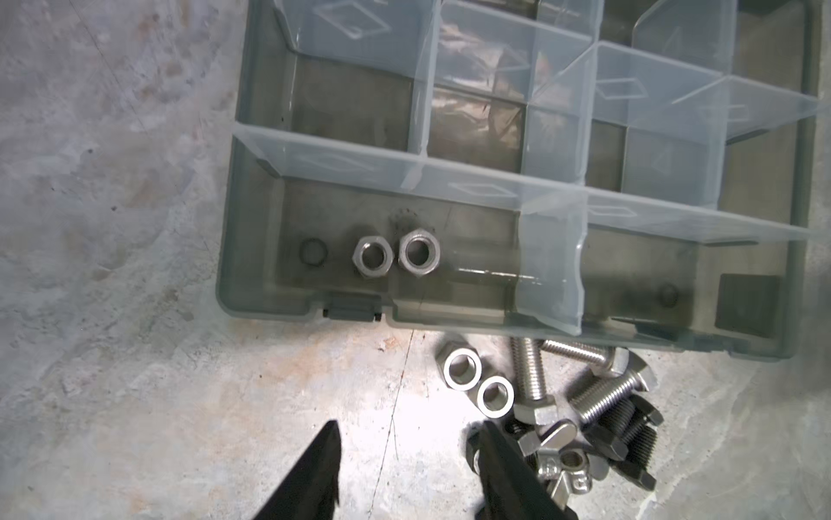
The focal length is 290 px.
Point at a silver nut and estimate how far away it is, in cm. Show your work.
Location: (370, 242)
Opposite edges: (352, 256), (393, 256)
Span in pixels = 393 - 352 = 41 px
True span ≈ 2.2 cm
Distance from the camera = focal length * true span / span in pixels = 290 * 2.2 / 41 = 15.6 cm
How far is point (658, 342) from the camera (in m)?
0.147
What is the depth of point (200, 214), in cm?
15.7
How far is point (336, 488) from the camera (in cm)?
9.0
